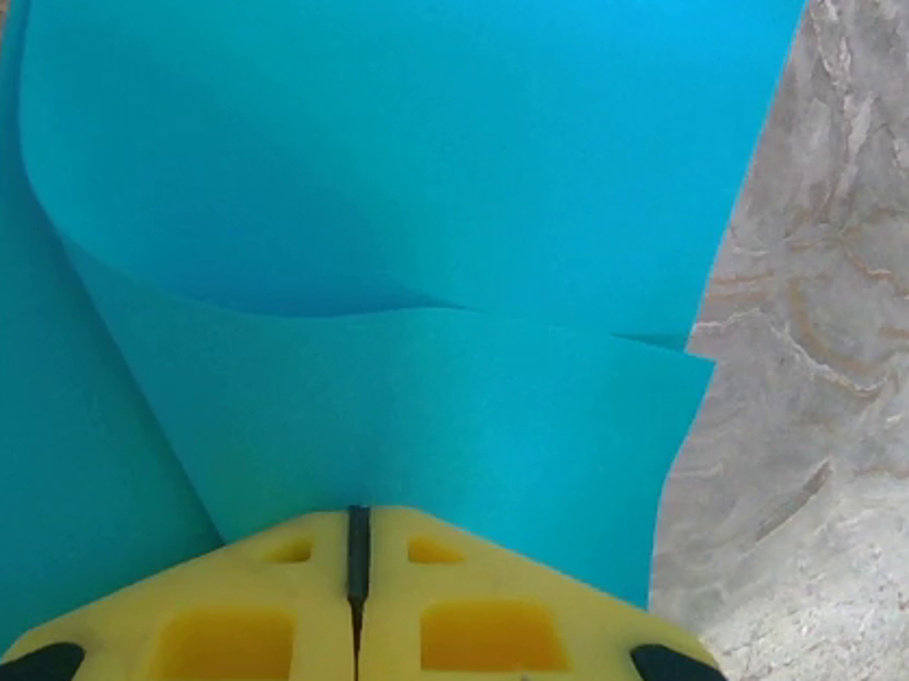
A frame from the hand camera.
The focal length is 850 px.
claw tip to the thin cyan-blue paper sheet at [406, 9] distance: 2 inches
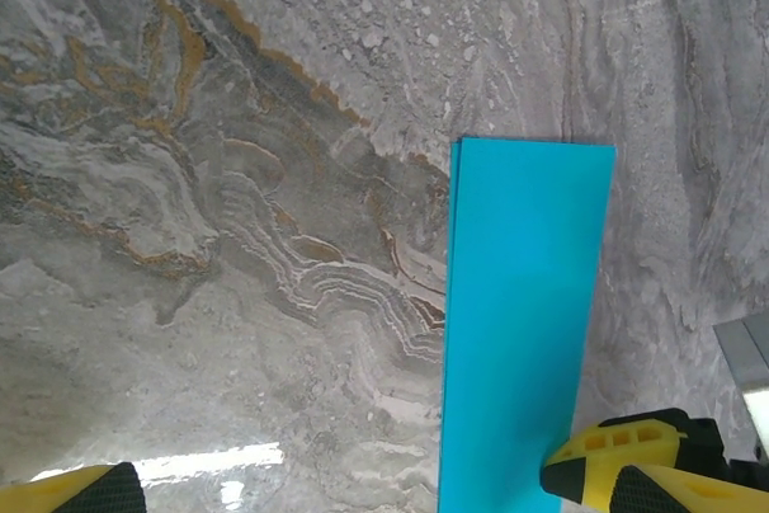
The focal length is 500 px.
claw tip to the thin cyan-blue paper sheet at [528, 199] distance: 5 inches
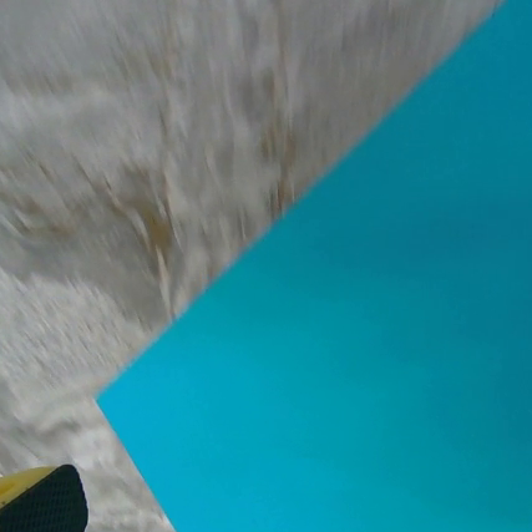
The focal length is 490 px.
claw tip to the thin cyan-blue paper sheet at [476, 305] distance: 2 inches
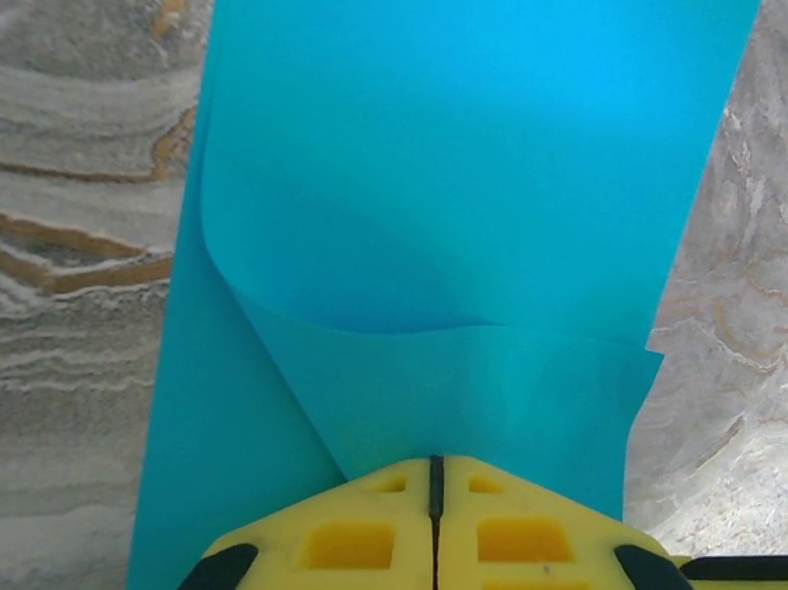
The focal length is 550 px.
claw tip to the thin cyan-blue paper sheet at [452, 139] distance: 2 inches
